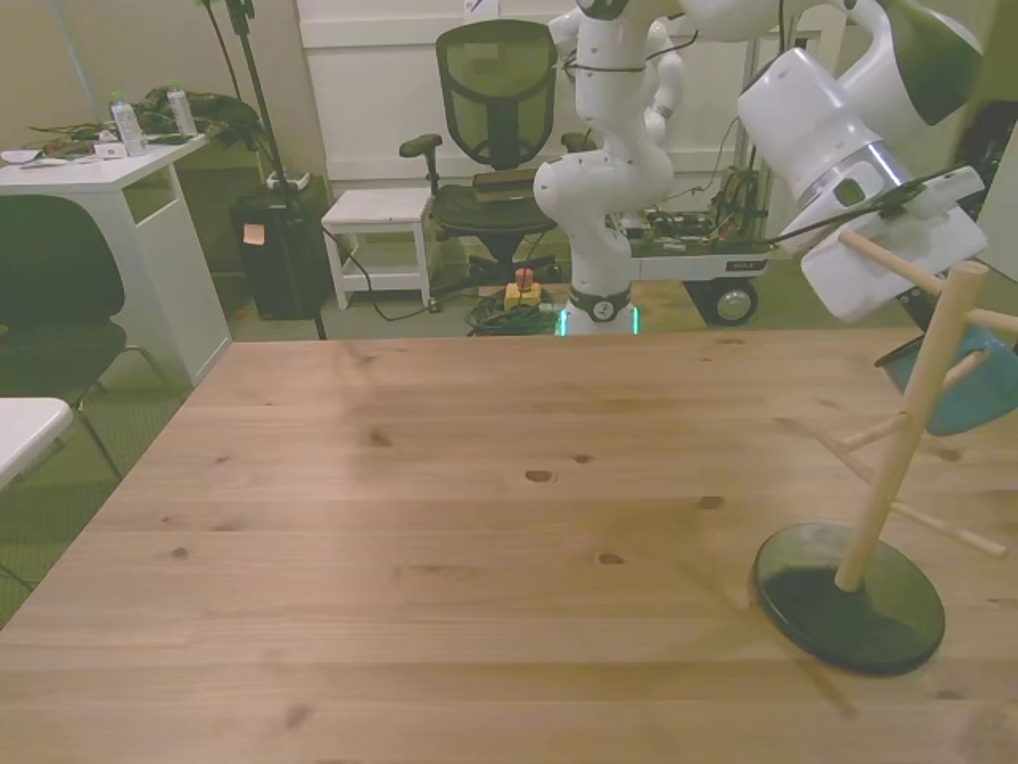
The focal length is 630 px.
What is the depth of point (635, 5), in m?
0.830
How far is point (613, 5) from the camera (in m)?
0.817
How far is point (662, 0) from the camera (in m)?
0.836
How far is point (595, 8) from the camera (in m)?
0.826
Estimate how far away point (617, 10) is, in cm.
82.7
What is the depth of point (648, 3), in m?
0.833
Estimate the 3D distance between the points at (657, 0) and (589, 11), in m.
0.091
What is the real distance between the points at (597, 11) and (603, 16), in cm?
1.4
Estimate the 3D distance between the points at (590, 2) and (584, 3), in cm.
1.5
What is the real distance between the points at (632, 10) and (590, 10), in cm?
5.6
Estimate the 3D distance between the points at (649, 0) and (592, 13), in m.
0.076
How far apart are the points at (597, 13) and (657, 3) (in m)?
0.084
